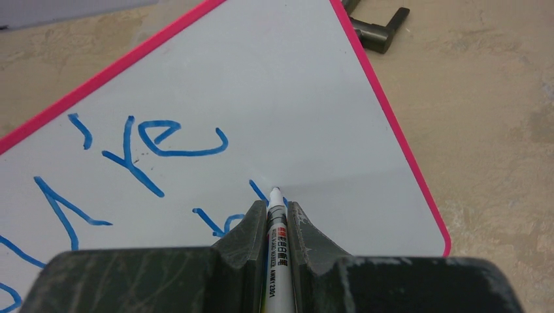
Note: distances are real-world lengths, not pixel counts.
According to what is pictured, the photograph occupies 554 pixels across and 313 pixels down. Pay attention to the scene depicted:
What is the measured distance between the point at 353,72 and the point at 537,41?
318 mm

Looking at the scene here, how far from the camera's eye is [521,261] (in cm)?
26.0

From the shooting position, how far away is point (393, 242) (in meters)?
0.207

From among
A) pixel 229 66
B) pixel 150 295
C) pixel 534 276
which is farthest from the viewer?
pixel 534 276

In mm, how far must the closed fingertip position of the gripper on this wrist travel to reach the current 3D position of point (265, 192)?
32

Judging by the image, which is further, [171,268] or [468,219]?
[468,219]

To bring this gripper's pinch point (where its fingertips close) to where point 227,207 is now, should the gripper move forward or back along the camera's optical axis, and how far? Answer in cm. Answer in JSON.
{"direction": "forward", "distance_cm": 2.9}

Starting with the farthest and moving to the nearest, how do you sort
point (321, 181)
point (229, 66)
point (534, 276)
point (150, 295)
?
point (534, 276) > point (321, 181) > point (229, 66) > point (150, 295)

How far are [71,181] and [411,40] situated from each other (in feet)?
1.310

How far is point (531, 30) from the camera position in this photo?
0.340 meters

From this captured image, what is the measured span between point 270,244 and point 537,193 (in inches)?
12.13

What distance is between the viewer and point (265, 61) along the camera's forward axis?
161 millimetres

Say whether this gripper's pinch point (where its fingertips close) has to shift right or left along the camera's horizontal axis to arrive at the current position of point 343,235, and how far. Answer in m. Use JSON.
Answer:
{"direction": "right", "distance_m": 0.044}

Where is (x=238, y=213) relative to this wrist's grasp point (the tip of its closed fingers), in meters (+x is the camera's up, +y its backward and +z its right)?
(-0.007, -0.031, -0.026)

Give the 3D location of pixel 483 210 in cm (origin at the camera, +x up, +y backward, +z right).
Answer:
(-5.1, -28.2, 20.2)

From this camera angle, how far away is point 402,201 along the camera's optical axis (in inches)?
7.92

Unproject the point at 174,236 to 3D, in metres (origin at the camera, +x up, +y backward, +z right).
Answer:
(-0.047, -0.174, -0.067)

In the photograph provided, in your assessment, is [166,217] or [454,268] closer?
[454,268]

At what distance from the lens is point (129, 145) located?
0.514ft

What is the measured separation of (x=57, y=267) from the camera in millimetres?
33

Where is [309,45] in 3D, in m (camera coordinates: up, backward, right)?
(0.066, -0.164, 0.015)

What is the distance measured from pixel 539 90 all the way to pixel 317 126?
303mm

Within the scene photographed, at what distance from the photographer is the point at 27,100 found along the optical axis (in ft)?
1.661

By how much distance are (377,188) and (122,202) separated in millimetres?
161

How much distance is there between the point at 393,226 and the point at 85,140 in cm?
20.2

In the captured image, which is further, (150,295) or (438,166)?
(438,166)

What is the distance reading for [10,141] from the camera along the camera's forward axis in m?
0.143
